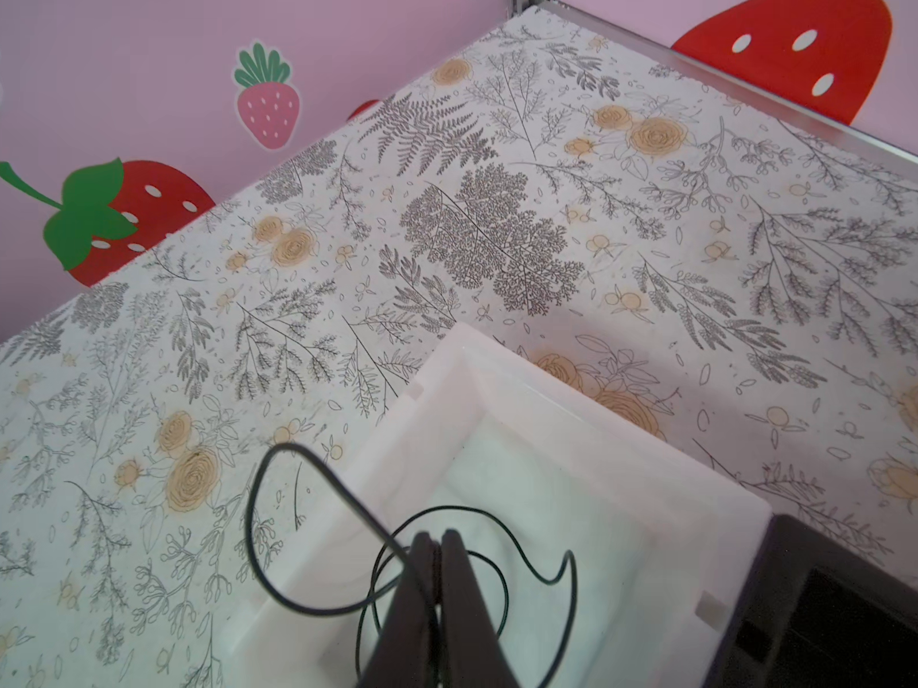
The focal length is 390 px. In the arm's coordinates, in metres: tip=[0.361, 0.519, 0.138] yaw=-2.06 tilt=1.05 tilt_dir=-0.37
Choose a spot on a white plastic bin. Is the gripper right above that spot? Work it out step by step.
White plastic bin: pixel (490, 438)
Where the gripper would land: (481, 575)
Gap right in the picture ≈ 0.010 m
Gap up in the picture ≈ 0.062 m
Picture right, in the arm's axes = (cos(yaw), sin(yaw)) = (cos(-2.06), sin(-2.06)) = (-0.470, -0.883)
Picture up, in the arm's axes = (-sin(yaw), cos(yaw)) = (0.883, -0.470)
Move = gap right × picture right + gap up × picture up = 0.010 × (-0.470, -0.883) + 0.062 × (0.883, -0.470) = (0.050, -0.038) m
Goal = tip + move = (0.361, 0.519) + (0.050, -0.038) = (0.411, 0.481) m
Length of the move = √(0.050² + (-0.038)²) = 0.063 m
Lined up (within 0.02 m)? 0.063 ≥ 0.02, so no
